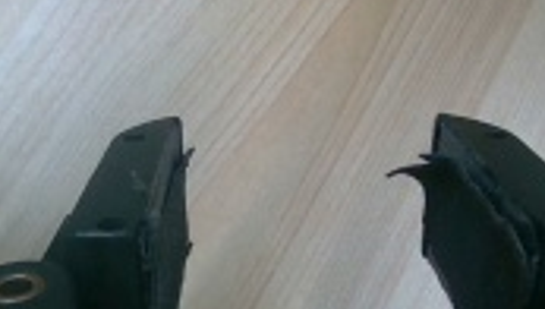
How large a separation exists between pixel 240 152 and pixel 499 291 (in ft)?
0.321

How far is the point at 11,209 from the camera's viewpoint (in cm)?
16.2

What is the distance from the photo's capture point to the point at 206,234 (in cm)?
16.6

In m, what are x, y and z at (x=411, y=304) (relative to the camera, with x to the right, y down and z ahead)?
(0.034, 0.037, 0.166)

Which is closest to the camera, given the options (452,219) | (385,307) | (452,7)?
(452,219)

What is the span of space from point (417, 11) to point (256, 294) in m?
0.092

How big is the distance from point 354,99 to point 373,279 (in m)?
0.048

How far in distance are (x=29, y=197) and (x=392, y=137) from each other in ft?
0.305

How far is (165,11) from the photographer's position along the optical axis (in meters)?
0.186

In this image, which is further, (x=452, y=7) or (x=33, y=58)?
(x=452, y=7)

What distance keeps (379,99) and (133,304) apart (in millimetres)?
119

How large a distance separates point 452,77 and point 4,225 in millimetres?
122

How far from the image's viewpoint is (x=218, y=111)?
0.178 meters

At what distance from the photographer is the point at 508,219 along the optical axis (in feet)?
0.277

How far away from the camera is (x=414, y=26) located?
0.635 feet

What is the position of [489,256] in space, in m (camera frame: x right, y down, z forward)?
(0.028, 0.013, 0.089)

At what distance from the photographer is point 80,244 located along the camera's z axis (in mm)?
78

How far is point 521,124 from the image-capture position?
18.7 centimetres

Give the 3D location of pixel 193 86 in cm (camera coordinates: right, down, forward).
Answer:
(-2.1, -1.7, 17.9)

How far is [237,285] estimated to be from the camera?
0.162 m

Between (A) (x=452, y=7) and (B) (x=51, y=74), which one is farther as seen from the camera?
(A) (x=452, y=7)

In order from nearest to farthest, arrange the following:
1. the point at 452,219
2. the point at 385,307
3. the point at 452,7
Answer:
the point at 452,219
the point at 385,307
the point at 452,7

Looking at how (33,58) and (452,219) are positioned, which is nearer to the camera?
(452,219)
